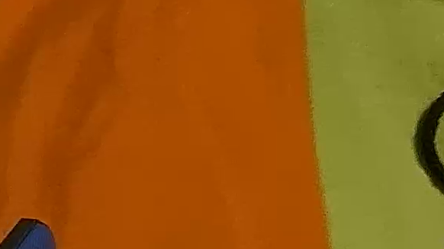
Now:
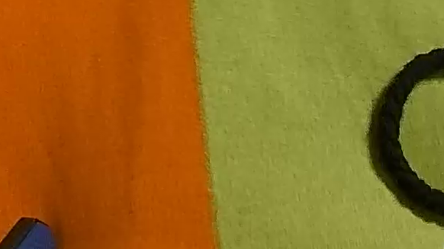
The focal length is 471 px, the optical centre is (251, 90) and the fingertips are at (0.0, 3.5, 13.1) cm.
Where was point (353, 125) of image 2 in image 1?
[405, 130]
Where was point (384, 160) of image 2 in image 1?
[424, 153]
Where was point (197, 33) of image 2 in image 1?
[309, 66]
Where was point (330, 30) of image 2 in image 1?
[395, 68]
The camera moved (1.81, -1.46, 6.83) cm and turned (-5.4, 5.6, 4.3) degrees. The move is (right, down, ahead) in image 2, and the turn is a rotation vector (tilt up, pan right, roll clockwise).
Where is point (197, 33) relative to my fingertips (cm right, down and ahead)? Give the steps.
Same point in image 1: (309, 66)
Lens distortion: small
With the camera's turn undone = (309, 66) rotated by (5.4, -5.6, -4.3) degrees = (259, 19)
Shift in x = 259 − 197 = 62 px
Pixels from centre = 259 − 251 = 8 px
Depth = (focal length × move right − pixels from centre × move ahead) ÷ shift = (471 × 1.81 − 8 × 6.83) ÷ 62 = (852.51 − 54.64) ÷ 62 = 797.87 ÷ 62 = 12.9 cm
Right of the camera = (x − centre x) × depth ÷ focal length = (197 − 251) × 12.9 ÷ 471 = -1.5 cm
Down from the camera = (y − centre y) × depth ÷ focal length = (33 − 90) × 12.9 ÷ 471 = -1.6 cm
Offset = (right, down, depth) − fingertips = (-1.5, -1.6, 12.9) − (0.0, 3.5, 13.1) = (-1.5, -5.1, -0.2) cm
Between the fingers? no
